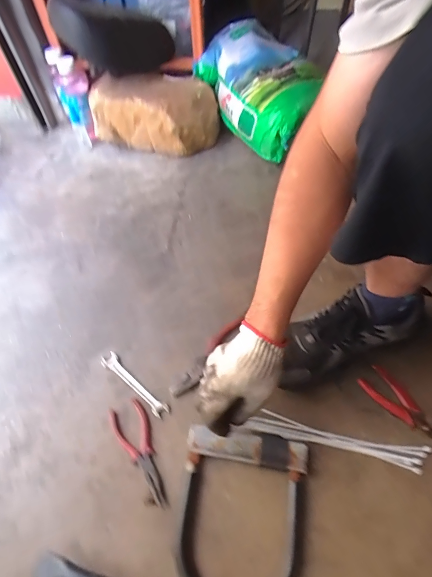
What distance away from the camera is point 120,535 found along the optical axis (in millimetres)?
452

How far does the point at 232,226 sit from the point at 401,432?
1.602 feet

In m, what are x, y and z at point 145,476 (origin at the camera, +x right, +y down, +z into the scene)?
(-0.099, 0.262, 0.481)

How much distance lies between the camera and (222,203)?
0.812 metres

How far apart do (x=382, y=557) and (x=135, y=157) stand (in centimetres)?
97.1

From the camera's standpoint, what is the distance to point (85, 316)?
0.656 m

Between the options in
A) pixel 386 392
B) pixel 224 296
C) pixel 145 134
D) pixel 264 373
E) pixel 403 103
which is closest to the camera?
pixel 403 103

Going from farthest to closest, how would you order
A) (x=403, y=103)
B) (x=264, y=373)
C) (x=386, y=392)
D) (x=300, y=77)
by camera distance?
(x=300, y=77) → (x=386, y=392) → (x=264, y=373) → (x=403, y=103)

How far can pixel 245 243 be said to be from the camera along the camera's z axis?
28.43 inches

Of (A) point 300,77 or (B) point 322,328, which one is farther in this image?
(A) point 300,77

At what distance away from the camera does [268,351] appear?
0.399 meters

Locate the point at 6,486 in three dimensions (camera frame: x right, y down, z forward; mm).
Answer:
(-298, 281, 488)

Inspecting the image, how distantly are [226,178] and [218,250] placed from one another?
0.805ft

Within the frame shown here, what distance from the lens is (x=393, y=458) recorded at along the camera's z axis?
47.8cm

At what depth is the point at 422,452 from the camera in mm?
481

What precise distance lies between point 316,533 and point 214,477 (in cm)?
14.2

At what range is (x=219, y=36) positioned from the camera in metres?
0.902

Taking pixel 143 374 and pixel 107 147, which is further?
pixel 107 147

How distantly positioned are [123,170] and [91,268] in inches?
12.92

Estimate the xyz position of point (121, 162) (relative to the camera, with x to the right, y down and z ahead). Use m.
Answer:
(-0.252, -0.336, 0.919)

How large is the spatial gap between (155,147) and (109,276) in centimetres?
42.6

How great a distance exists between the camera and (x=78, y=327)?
64.2 cm

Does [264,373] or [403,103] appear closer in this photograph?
[403,103]
